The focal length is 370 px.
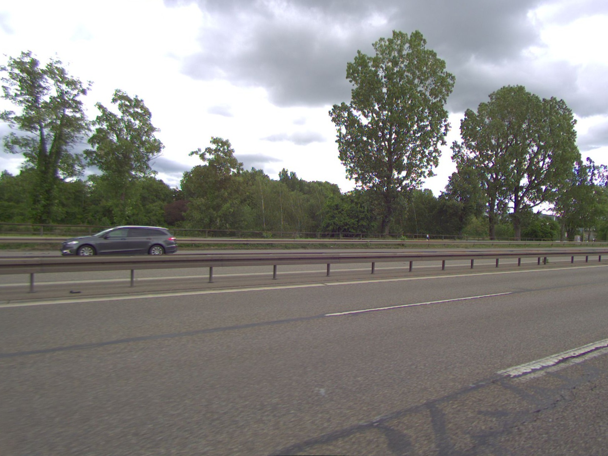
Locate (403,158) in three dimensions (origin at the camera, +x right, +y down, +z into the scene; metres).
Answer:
(12.79, -8.56, 47.45)

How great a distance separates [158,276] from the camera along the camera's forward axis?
1038cm

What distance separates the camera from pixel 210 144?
118ft

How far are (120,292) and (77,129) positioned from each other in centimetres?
2507

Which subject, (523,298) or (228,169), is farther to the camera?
(228,169)

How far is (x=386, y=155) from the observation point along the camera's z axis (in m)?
44.7

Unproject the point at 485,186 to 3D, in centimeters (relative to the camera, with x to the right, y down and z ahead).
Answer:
(2861, -633, 5814)

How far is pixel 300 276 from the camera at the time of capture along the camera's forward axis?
37.3 feet

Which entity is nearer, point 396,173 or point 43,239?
point 43,239

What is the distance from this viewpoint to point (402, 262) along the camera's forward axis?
54.3 ft

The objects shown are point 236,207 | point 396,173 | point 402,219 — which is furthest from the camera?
point 402,219

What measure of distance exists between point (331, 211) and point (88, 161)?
24.3 meters

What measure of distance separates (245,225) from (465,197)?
3199cm

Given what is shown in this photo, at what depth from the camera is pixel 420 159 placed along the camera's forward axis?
40.0 metres

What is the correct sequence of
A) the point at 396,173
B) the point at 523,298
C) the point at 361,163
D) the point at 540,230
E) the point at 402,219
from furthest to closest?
the point at 540,230, the point at 402,219, the point at 396,173, the point at 361,163, the point at 523,298

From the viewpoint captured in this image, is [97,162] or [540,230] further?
[540,230]

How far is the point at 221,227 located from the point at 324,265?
21.1 m

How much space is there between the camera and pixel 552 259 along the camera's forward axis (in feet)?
71.4

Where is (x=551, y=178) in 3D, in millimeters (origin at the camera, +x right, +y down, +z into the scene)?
(38730, -7480, 57296)

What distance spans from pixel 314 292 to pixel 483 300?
371cm

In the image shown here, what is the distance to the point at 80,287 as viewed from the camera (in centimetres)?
831

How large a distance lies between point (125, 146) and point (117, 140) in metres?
0.97

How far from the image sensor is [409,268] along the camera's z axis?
14.3m
